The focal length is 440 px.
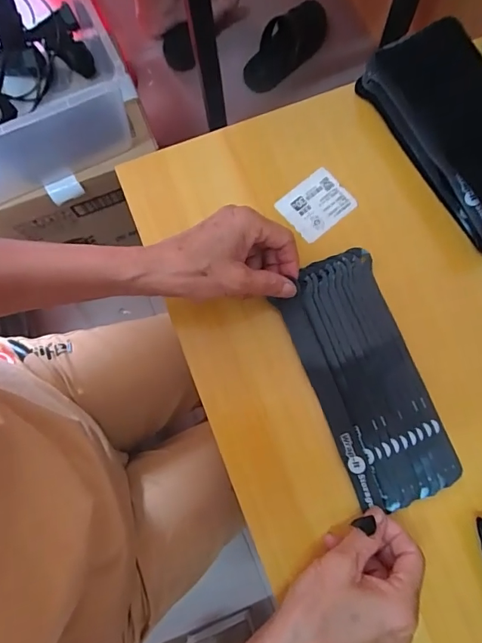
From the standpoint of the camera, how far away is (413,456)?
334 mm

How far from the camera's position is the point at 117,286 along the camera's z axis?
0.313 meters

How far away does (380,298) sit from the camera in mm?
369

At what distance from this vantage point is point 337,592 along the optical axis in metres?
0.264

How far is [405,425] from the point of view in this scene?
1.119ft

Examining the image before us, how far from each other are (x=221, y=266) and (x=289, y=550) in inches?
8.60

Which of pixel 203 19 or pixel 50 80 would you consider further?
pixel 203 19

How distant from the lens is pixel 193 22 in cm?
102.8

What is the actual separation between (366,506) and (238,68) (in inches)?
42.00

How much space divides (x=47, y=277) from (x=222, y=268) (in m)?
0.118

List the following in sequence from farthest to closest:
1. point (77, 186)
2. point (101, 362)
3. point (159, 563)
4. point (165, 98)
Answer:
point (165, 98) → point (77, 186) → point (101, 362) → point (159, 563)

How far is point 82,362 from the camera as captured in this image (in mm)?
468

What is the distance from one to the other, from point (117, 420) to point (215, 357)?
0.142m

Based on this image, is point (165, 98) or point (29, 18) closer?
point (29, 18)

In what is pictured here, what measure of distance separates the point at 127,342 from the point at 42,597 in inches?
10.37

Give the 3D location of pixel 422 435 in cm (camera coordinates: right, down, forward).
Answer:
(14.3, 9.0, 33.9)

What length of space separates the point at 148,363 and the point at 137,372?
0.014m

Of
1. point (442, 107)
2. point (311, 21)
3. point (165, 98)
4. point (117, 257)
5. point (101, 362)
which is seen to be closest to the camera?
point (117, 257)

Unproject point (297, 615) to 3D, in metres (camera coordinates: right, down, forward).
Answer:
(0.034, 0.176, 0.262)

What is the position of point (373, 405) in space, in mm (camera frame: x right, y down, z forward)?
(107, 68, 350)

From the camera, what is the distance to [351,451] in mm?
335

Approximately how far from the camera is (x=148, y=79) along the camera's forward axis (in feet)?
3.691
